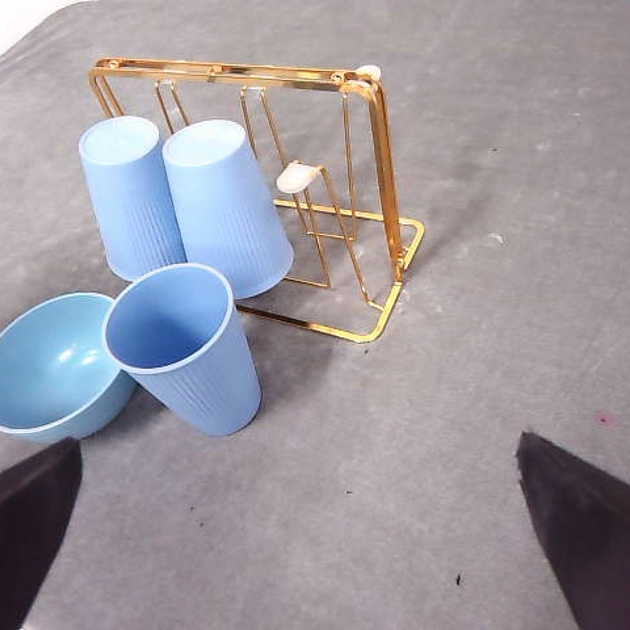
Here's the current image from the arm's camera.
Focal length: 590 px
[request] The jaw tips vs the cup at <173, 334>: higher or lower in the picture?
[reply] lower
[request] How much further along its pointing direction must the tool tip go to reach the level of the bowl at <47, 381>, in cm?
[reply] around 30.9 centimetres
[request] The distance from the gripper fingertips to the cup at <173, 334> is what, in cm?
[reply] around 28.8 centimetres
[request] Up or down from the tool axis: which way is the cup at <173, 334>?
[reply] down
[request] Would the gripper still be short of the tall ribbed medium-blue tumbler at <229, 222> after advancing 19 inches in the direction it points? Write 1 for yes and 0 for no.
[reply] 0
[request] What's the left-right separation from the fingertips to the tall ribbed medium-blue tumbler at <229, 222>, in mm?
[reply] left by 48 millimetres
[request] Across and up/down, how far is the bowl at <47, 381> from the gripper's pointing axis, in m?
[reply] left by 0.196 metres, then down by 0.145 metres
